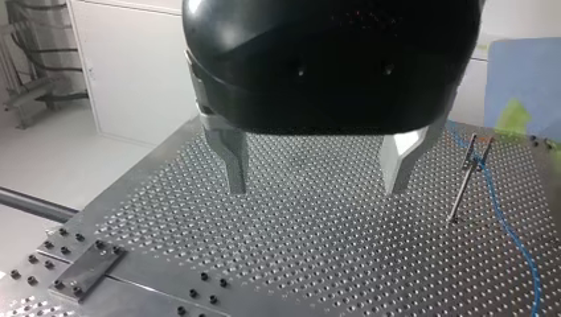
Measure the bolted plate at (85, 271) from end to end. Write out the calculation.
Real span ≈ 10.0 cm
Endpoints: (62, 297), (113, 243)
Span in pixels = √((113 − 62)² + (297 − 243)²) = 74 px
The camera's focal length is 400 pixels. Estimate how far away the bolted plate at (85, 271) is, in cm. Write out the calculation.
Depth = focal length × real span / span in pixels = 400 × 10.0 / 74 = 54.1 cm
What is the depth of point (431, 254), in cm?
63.3
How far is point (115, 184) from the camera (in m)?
0.730
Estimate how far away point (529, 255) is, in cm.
64.0
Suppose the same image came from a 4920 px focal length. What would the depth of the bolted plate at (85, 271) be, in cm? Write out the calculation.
Depth = focal length × real span / span in pixels = 4920 × 10.0 / 74 = 664.9 cm
